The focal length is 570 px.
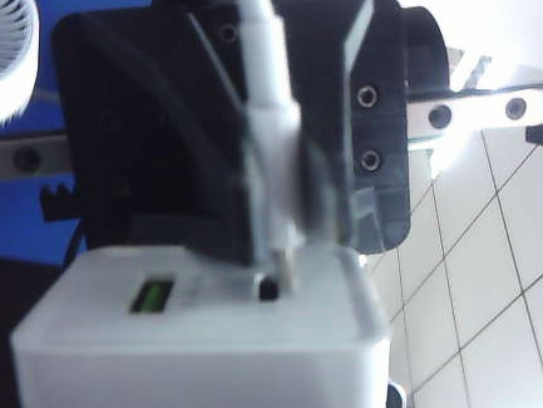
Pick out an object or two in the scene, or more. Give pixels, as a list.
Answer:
- Type-C charging cable (262,94)

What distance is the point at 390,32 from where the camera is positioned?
0.535 feet

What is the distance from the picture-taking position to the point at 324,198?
92 millimetres

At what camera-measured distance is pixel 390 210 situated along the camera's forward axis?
0.168m

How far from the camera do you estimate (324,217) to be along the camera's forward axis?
0.091 meters

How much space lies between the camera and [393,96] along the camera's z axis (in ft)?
0.539

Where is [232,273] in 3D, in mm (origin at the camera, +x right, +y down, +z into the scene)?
(-6, 11, 91)

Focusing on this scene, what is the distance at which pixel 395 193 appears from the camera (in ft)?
0.553

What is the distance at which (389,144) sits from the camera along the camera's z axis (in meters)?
0.165

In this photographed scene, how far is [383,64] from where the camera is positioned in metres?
0.164

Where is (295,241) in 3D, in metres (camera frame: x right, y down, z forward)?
(0.004, 0.006, 0.089)
